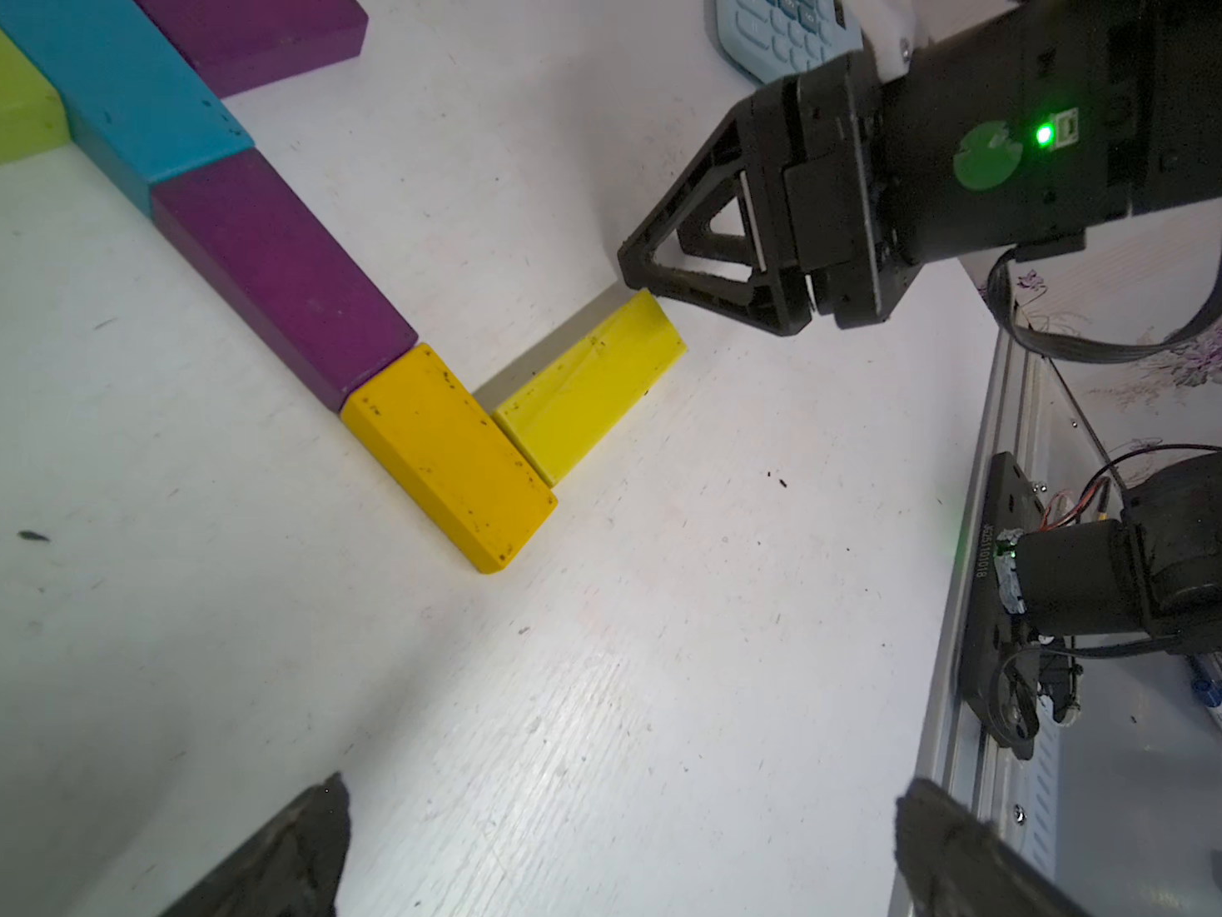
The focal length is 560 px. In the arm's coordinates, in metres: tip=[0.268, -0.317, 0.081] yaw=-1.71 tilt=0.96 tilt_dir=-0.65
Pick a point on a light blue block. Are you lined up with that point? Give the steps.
Light blue block: at (151, 122)
Going straight down, the gripper lands at: (467, 768)
Offset right in the image ≈ -0.096 m
Offset up in the image ≈ 0.138 m
Image right, in the arm's axes = (cos(yaw), sin(yaw)) = (cos(-1.71), sin(-1.71)) = (-0.139, -0.990)
Image up, in the arm's axes = (-sin(yaw), cos(yaw)) = (0.990, -0.139)
Move = offset right × image right + offset up × image up = -0.096 × (-0.139, -0.990) + 0.138 × (0.990, -0.139) = (0.150, 0.076) m
Goal = tip + move = (0.268, -0.317) + (0.150, 0.076) = (0.418, -0.241) m
Distance to move = √(0.150² + 0.076²) = 0.168 m
Lined up (within 0.02 m)? 0.168 ≥ 0.02, so no
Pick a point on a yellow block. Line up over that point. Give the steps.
Yellow block: at (423, 425)
Going straight down, the gripper lands at: (467, 768)
Offset right in the image ≈ -0.025 m
Offset up in the image ≈ 0.084 m
Image right, in the arm's axes = (cos(yaw), sin(yaw)) = (cos(-1.71), sin(-1.71)) = (-0.139, -0.990)
Image up, in the arm's axes = (-sin(yaw), cos(yaw)) = (0.990, -0.139)
Move = offset right × image right + offset up × image up = -0.025 × (-0.139, -0.990) + 0.084 × (0.990, -0.139) = (0.087, 0.013) m
Goal = tip + move = (0.268, -0.317) + (0.087, 0.013) = (0.355, -0.304) m
Distance to move = √(0.087² + 0.013²) = 0.088 m
Lined up before the move (within 0.02 m)? 0.088 ≥ 0.02, so no
